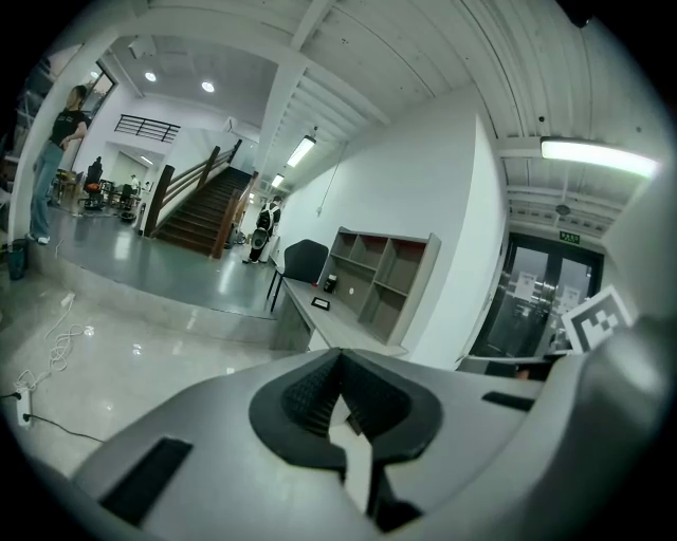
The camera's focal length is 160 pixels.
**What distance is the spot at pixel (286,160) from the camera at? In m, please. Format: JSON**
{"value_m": 3.30}

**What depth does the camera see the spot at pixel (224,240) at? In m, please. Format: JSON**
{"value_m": 2.53}

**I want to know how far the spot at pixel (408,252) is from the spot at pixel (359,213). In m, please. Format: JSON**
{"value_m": 0.72}

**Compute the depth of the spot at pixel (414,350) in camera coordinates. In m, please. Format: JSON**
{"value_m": 0.73}

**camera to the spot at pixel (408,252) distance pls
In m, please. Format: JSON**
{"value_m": 0.92}

